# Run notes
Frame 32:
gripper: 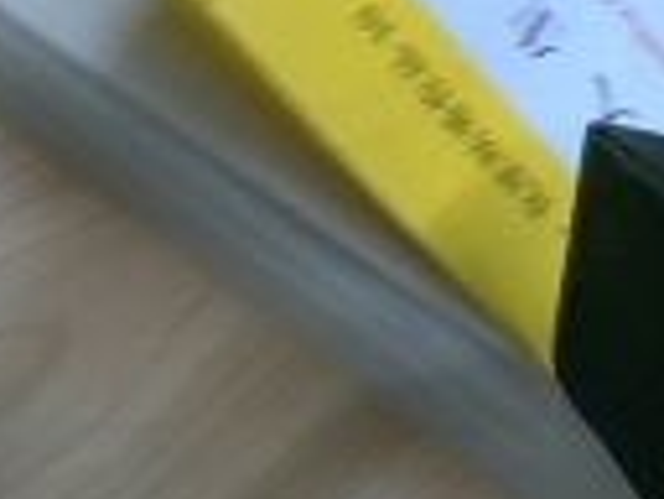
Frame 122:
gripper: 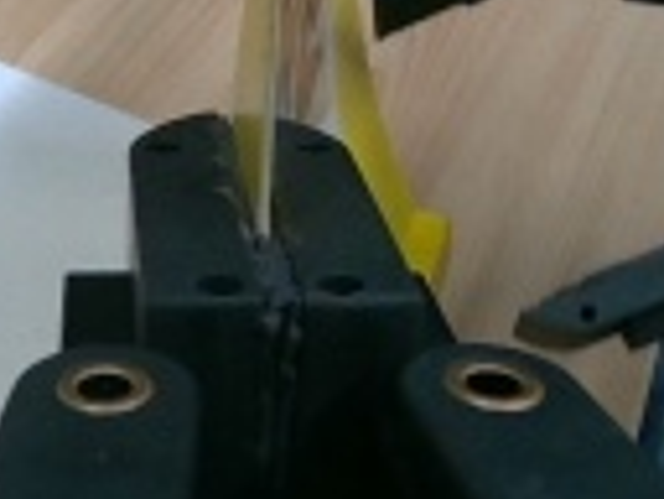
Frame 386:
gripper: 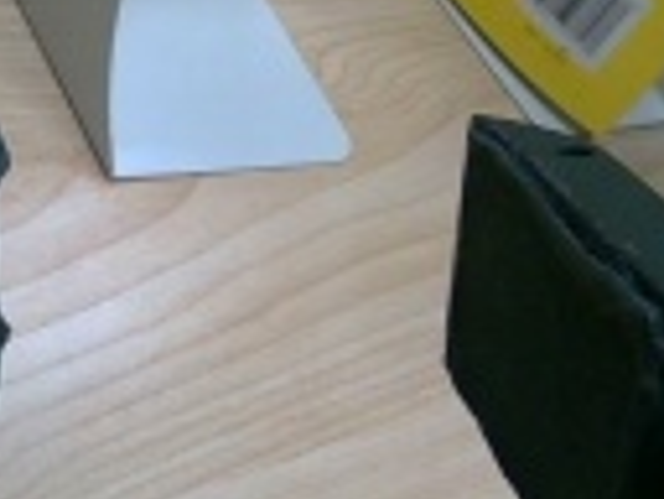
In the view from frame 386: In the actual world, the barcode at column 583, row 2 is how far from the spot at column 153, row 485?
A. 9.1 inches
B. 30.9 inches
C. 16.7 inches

A.

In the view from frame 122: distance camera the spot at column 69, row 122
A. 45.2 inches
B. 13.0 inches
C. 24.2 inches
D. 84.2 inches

B.

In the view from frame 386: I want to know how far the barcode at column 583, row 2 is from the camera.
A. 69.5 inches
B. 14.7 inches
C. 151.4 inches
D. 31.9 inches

B.

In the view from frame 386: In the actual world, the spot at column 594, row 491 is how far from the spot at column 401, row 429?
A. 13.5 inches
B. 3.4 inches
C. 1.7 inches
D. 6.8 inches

D.

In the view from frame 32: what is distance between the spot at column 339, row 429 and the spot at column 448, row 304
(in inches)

0.8 inches

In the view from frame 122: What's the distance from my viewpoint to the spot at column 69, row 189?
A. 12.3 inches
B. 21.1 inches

A.

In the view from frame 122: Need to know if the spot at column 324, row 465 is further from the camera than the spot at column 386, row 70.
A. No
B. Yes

A.

